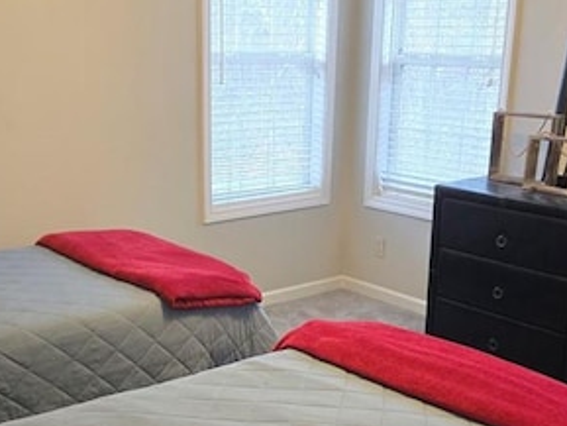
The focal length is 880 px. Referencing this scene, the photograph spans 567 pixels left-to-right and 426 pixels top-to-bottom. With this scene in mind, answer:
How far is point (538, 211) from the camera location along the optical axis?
3324 millimetres

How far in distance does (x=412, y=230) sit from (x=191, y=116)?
1.29m

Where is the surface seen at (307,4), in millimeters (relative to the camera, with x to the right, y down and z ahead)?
(113, -1016, 4454)

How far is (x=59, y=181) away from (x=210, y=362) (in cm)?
133

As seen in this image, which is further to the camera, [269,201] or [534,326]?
[269,201]

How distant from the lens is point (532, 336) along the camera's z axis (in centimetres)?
340

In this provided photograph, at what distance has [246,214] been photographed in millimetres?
4415

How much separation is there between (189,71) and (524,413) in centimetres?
261

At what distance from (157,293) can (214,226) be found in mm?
1513

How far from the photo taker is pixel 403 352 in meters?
2.23

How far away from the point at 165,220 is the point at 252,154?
0.59m

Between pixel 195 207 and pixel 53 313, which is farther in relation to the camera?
pixel 195 207

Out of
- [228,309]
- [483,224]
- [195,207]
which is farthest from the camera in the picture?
[195,207]

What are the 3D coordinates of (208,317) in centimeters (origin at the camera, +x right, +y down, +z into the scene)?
(-24, 34, 285)

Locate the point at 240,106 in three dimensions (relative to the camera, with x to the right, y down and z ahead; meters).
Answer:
(-0.21, -0.51, 4.31)

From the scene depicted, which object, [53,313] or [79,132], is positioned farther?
[79,132]

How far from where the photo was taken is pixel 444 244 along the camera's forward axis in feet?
12.1

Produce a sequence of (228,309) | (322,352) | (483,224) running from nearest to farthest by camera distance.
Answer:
(322,352)
(228,309)
(483,224)

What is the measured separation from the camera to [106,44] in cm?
380

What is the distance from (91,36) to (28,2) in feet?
0.98

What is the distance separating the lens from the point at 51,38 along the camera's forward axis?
3643 mm

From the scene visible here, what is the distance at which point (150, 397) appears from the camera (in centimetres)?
206

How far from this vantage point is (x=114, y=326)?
8.66 feet
